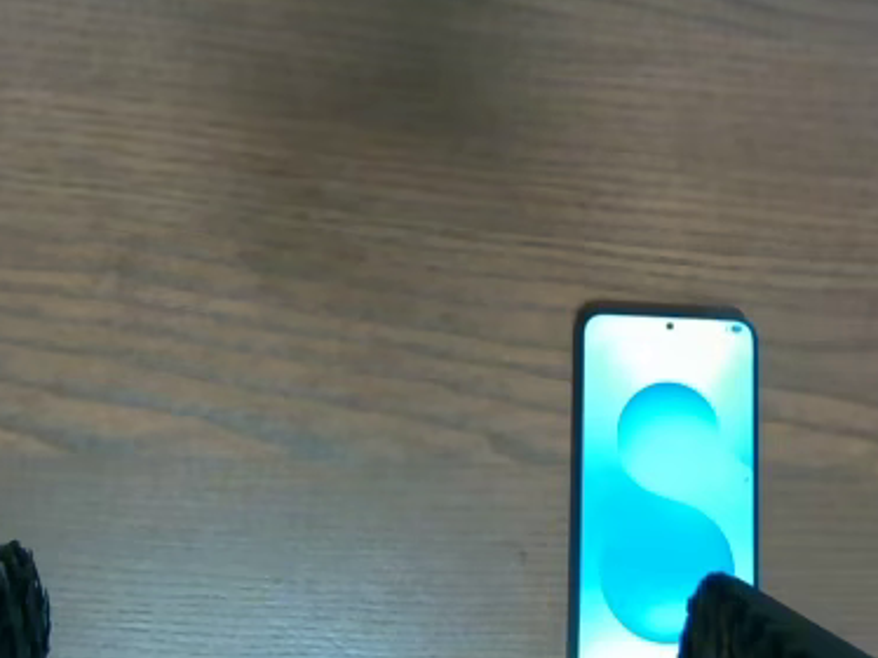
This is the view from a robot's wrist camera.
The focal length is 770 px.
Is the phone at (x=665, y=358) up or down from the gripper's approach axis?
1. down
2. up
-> 1.
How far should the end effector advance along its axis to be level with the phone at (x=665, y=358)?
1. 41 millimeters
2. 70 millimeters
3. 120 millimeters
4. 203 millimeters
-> 4.
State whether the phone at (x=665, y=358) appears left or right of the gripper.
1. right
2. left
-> 1.
